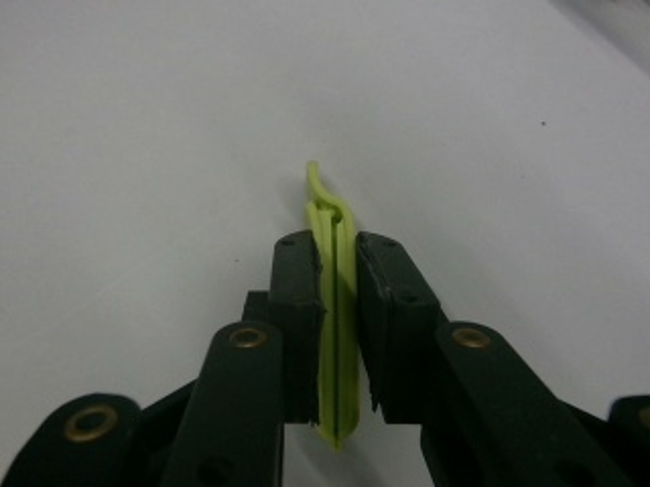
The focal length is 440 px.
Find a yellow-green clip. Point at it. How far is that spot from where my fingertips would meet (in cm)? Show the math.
Where the fingertips would meet: at (332, 268), depth ≈ 11.2 cm
Yellow-green clip: at (334, 305), depth ≈ 9.1 cm
Forward = object depth - fingertip depth = 9.1 - 11.2 = -2.1 cm
Right of the fingertips ≈ -0.1 cm
Down from the fingertips ≈ 0.6 cm
Straight-line distance = sqrt(forward^2 + right^2 + down^2) = sqrt((-2.1)^2 + (-0.1)^2 + 0.6^2) = 2.2 cm
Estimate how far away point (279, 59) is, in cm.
13.4
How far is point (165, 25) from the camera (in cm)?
13.8
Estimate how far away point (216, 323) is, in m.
0.11
